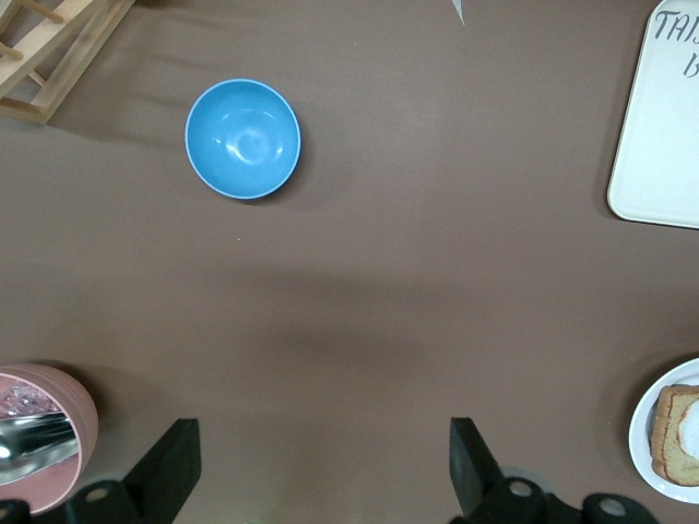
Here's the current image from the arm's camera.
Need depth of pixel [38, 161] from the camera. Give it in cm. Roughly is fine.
Around 56 cm.
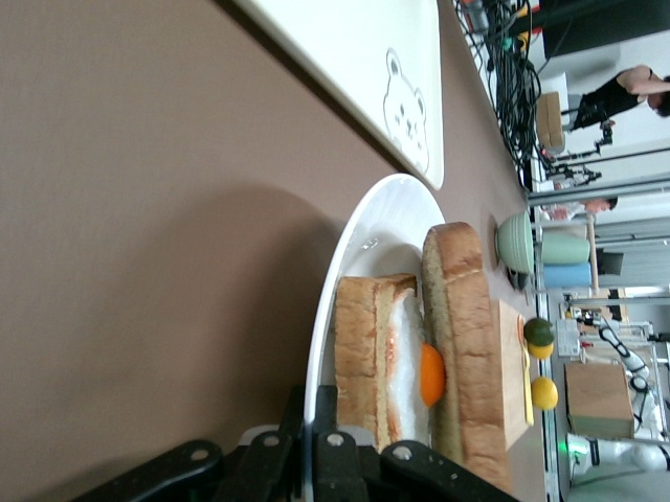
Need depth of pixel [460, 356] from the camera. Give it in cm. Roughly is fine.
Around 18 cm.
